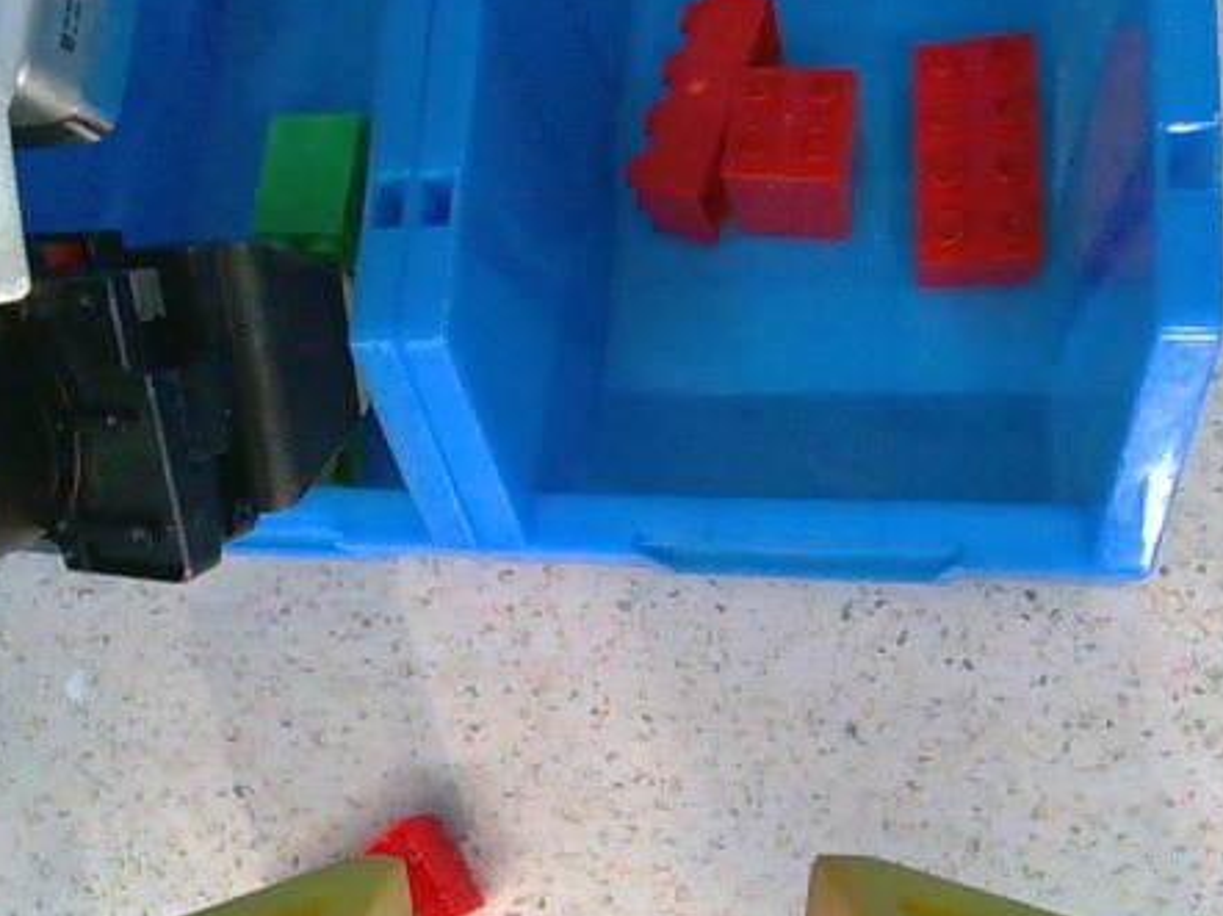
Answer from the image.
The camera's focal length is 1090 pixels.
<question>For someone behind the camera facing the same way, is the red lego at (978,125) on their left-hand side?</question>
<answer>no</answer>
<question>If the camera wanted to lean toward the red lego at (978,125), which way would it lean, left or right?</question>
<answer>right</answer>
